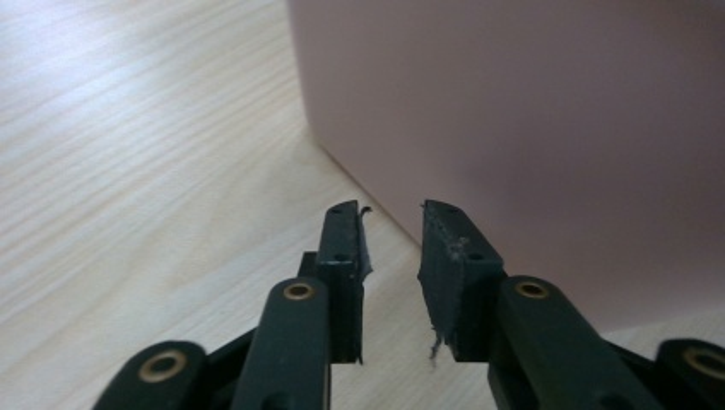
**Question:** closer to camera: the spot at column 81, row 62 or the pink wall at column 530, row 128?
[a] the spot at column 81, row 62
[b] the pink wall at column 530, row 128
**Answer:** b

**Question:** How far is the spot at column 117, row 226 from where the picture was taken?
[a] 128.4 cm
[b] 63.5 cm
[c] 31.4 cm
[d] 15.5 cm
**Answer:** d

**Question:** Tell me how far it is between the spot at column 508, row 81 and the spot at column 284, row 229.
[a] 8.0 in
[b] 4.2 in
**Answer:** b

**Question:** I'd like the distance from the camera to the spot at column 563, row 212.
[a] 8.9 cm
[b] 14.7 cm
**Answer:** a

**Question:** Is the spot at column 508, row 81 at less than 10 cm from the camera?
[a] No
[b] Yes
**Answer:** b

